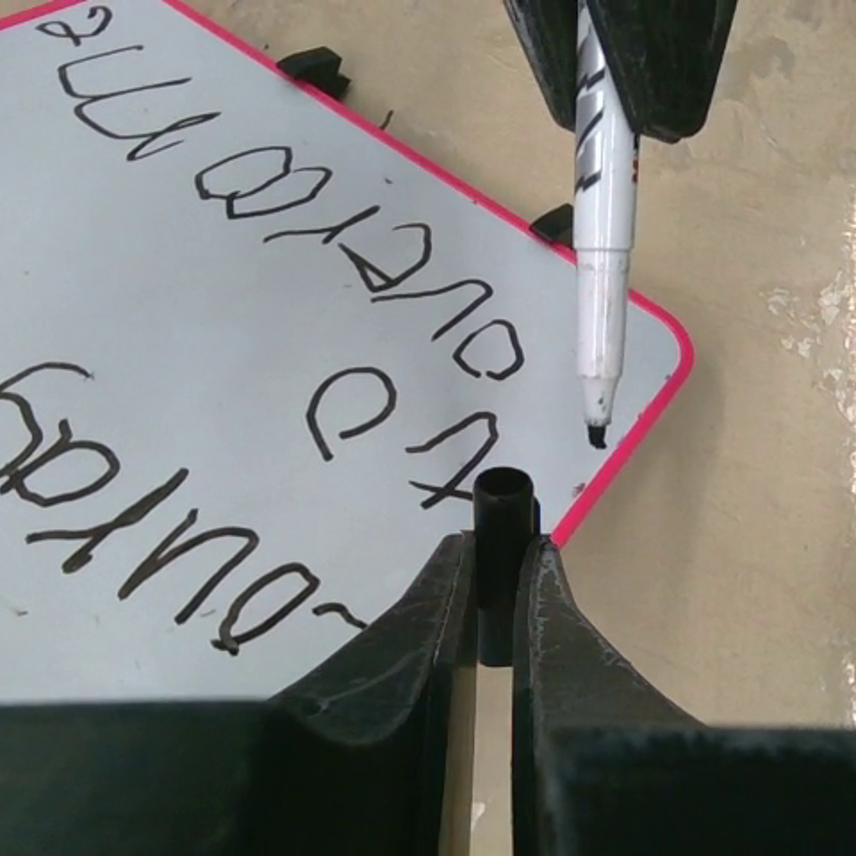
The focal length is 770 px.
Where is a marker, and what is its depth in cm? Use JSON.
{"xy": [607, 141], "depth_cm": 11.5}
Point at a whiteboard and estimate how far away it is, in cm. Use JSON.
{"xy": [177, 337], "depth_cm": 27.7}
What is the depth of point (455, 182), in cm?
35.6
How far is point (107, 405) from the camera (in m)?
0.26
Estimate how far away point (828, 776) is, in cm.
3.3
